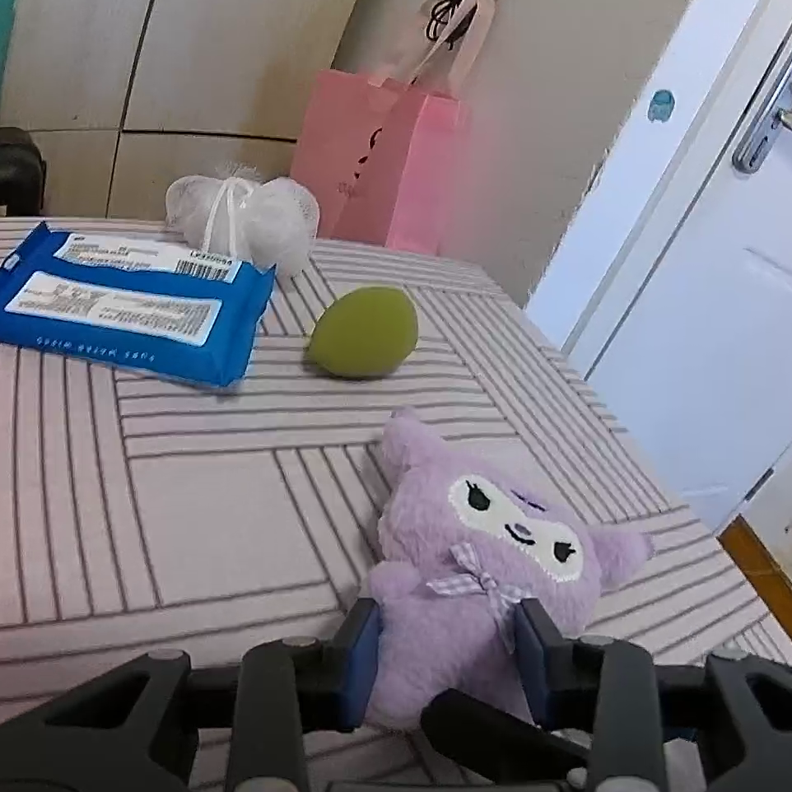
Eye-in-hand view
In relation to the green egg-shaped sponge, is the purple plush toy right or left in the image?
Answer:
right
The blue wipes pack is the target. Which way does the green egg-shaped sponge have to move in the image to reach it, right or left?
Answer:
left
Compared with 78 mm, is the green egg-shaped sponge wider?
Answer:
no
